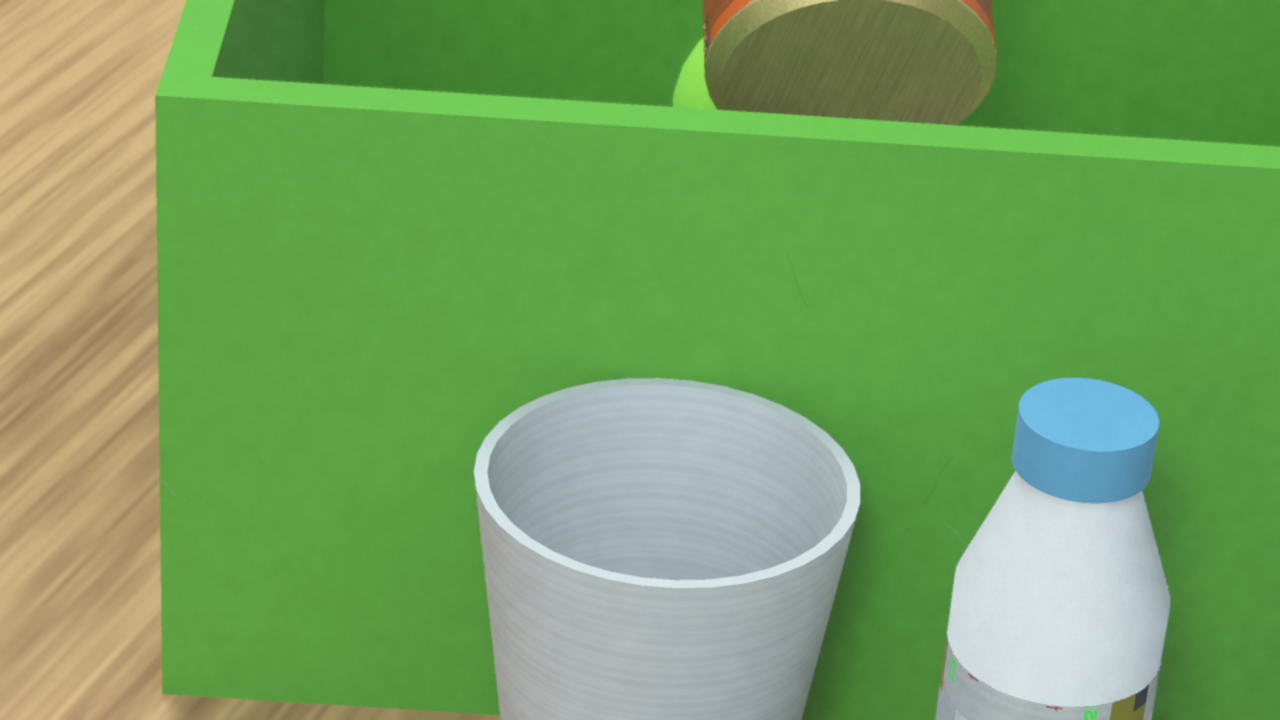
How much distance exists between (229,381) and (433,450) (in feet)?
0.171

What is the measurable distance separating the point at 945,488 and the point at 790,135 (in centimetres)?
10.4

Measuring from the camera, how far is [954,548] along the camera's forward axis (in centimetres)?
83.9

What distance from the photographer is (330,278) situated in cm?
80.3

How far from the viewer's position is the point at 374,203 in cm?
79.3

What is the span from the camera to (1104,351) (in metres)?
0.809

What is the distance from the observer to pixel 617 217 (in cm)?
79.4

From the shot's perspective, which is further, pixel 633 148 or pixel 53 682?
pixel 53 682

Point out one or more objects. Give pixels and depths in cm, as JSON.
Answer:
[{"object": "bottle", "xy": [1063, 569], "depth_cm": 72.6}]

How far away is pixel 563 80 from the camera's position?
1096 mm

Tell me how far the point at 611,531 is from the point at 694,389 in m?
0.042

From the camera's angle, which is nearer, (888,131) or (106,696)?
(888,131)

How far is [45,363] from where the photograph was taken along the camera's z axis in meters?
1.002

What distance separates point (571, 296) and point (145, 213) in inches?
12.43

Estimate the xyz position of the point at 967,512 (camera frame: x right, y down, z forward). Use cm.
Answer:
(8.0, 3.7, 83.3)

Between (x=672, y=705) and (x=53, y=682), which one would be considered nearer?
(x=672, y=705)

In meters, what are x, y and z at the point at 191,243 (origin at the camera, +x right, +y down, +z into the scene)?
(-0.106, -0.027, 0.799)

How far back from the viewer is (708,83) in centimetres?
86.4
